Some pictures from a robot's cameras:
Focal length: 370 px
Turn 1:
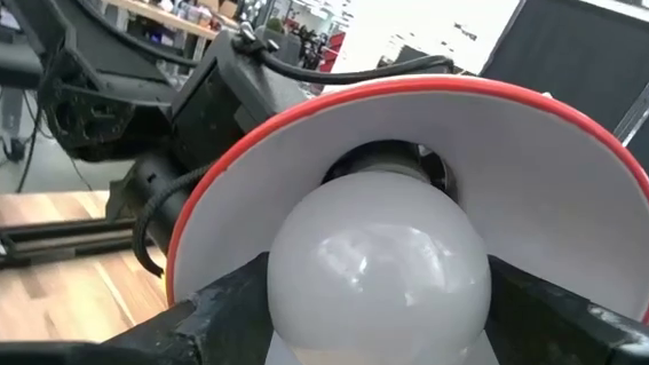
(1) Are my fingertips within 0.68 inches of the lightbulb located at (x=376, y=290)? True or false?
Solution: False
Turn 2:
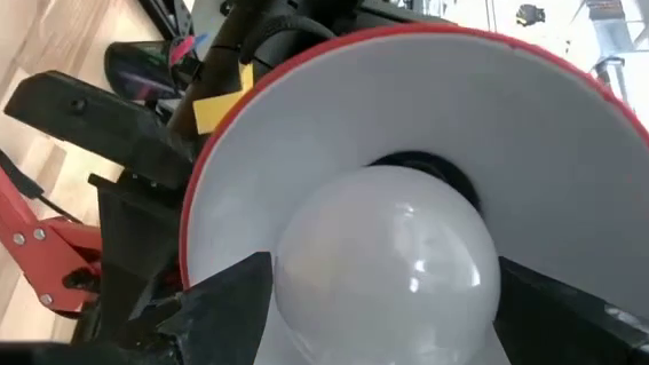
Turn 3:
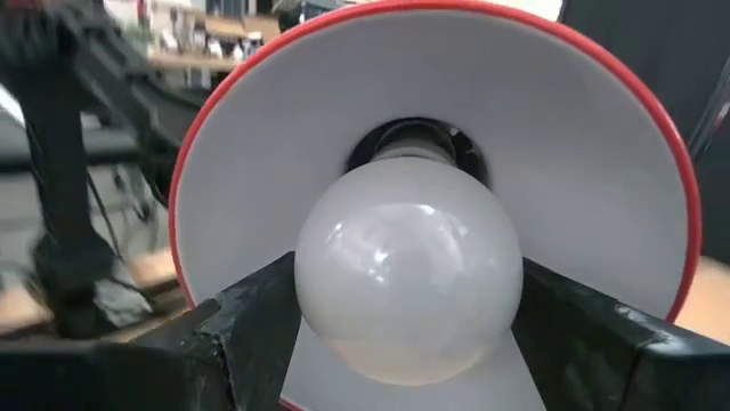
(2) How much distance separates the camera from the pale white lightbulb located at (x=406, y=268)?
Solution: Roughly 3.1 inches
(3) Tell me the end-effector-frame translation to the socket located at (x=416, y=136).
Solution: 0.2 inches right, 1.4 inches up and 0.8 inches forward
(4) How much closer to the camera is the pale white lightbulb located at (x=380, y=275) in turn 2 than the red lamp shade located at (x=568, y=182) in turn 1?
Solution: 0.8 inches
